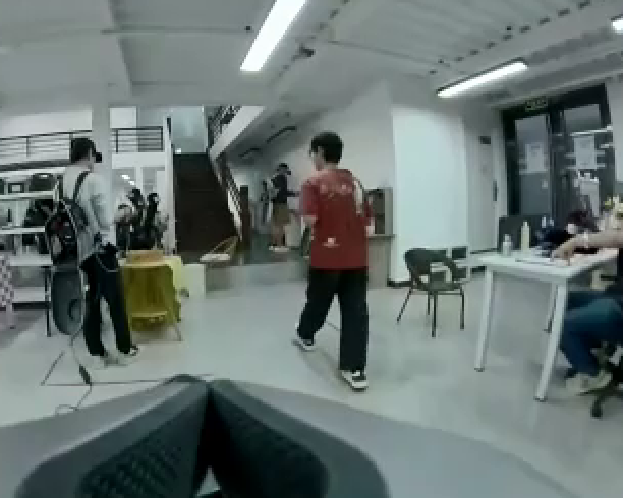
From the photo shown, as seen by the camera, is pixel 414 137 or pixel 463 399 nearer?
pixel 463 399

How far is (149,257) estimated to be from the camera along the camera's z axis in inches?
87.19

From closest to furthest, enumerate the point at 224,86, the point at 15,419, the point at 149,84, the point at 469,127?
1. the point at 15,419
2. the point at 149,84
3. the point at 224,86
4. the point at 469,127

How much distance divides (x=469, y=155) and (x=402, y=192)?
150.8 cm

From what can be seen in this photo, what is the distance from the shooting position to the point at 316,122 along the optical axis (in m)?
5.28

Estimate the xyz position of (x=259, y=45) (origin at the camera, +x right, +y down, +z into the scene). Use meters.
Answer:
(-0.332, -1.663, 2.230)

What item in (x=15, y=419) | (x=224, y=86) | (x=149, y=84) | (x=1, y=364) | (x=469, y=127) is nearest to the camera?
(x=15, y=419)

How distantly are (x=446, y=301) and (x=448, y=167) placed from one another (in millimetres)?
2005

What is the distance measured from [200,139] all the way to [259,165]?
159.9cm

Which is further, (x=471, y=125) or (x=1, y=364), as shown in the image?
(x=471, y=125)

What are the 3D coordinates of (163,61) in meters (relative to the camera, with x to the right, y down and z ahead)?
(-1.565, -2.190, 2.899)

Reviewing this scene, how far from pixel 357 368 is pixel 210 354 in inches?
43.08

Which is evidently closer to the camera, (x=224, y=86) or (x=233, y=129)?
(x=224, y=86)

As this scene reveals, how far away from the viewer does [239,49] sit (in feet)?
9.73

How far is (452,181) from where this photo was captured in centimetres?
454.6

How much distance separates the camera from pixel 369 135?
14.407 ft

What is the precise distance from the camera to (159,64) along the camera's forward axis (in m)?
2.93

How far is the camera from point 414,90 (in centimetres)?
416.2

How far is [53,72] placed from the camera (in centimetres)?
238.4

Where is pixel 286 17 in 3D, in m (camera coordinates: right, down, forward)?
(-0.079, -1.621, 1.881)

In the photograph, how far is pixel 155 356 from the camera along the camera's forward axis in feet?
6.94

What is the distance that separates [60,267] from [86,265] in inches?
7.44

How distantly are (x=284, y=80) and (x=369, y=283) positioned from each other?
9.487 feet
